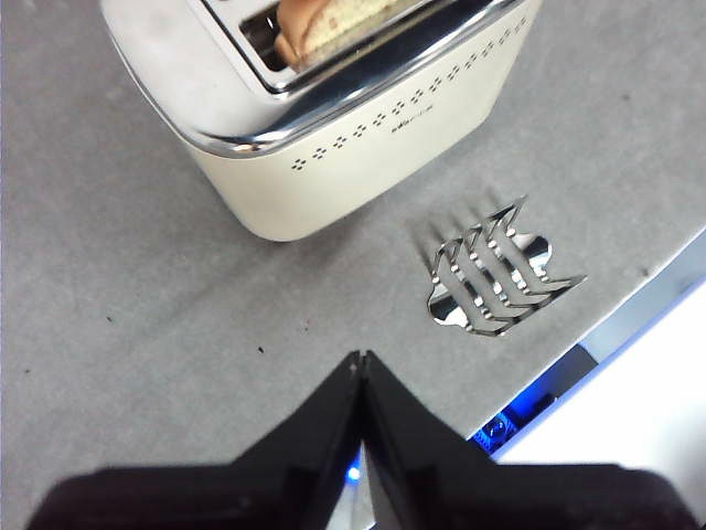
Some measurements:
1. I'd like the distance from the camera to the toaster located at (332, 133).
The range from the camera to the toaster located at (332, 133) is 26.5 cm.
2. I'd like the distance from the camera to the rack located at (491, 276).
The range from the camera to the rack located at (491, 276) is 41.5 cm.
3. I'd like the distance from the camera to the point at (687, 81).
The range from the camera to the point at (687, 81) is 46.0 cm.
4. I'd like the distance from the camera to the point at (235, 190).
The range from the camera to the point at (235, 190) is 30.5 cm.
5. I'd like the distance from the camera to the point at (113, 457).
The range from the camera to the point at (113, 457) is 38.1 cm.
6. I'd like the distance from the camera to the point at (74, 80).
The range from the camera to the point at (74, 80) is 46.0 cm.
